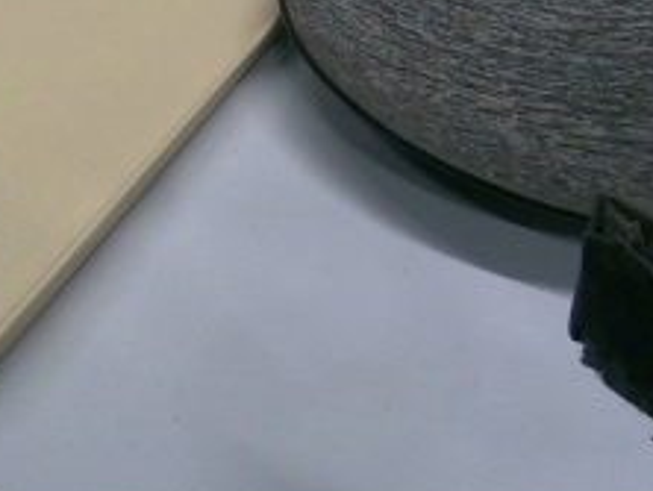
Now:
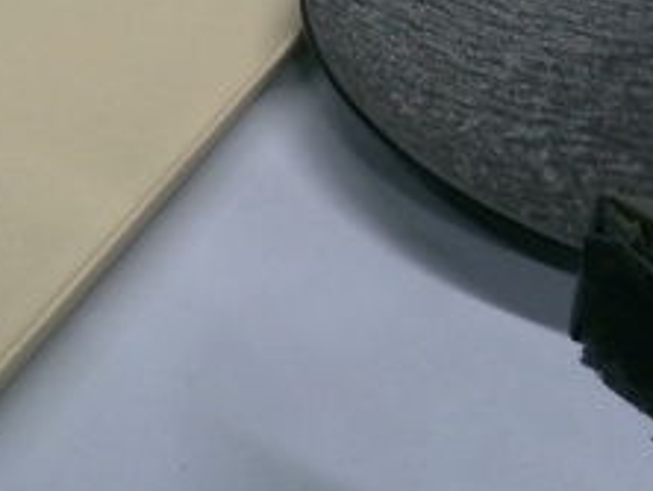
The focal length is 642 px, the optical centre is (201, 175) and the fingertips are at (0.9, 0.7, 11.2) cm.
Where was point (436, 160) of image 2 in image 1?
[407, 128]
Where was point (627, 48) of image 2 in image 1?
[591, 22]
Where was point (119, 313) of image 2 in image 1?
[111, 283]
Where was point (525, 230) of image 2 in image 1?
[490, 187]
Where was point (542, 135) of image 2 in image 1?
[510, 104]
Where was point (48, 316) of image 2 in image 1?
[44, 285]
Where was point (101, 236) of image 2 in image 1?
[93, 213]
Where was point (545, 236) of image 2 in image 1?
[509, 192]
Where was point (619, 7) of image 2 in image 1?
out of view
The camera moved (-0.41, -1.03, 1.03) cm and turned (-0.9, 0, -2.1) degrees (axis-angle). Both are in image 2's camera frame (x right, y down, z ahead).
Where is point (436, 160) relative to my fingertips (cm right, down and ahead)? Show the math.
Same point in image 1: (407, 128)
Lens distortion: small
With the camera's turn undone = (407, 128) rotated by (0.9, 0, 2.1) degrees = (409, 125)
Parallax in y = 125 - 160 = -35 px
Pixels from centre = 125 - 175 = -50 px
Depth = (focal length * move down - pixels from centre * move ahead) / parallax = (642 * (-1.03) - (-50) * 1.03) / (-35) = (-661.26 - (-51.5)) / (-35) = -609.76 / (-35) = 17.4 cm
Right of the camera = (x - centre x) * depth / focal length = (436 - 201) * 17.4 / 642 = 6.4 cm
Down from the camera = (y - centre y) * depth / focal length = (160 - 175) * 17.4 / 642 = -0.4 cm
Offset = (right, down, depth) - fingertips = (6.4, -0.4, 17.4) - (0.9, 0.7, 11.2) = (5.5, -1.1, 6.2) cm
Would closing now pinch that exact spot? no
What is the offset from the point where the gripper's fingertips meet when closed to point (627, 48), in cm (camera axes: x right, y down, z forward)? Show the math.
Same point in image 1: (591, 22)
Lens distortion: small
With the camera's turn undone = (591, 22) rotated by (0.9, 0, 2.1) degrees = (598, 26)
Parallax in x = 598 - 627 = -29 px
Pixels from centre = 598 - 201 = 397 px
Depth = (focal length * move right - pixels from centre * move ahead) / parallax = (642 * (-0.41) - 397 * 1.03) / (-29) = (-263.22 - 408.91) / (-29) = -672.13 / (-29) = 23.2 cm
Right of the camera ≈ 15.6 cm
Down from the camera ≈ -4.6 cm
Offset = (right, down, depth) - fingertips = (15.6, -4.6, 23.2) - (0.9, 0.7, 11.2) = (14.7, -5.3, 12.0) cm
Would closing now pinch that exact spot? no
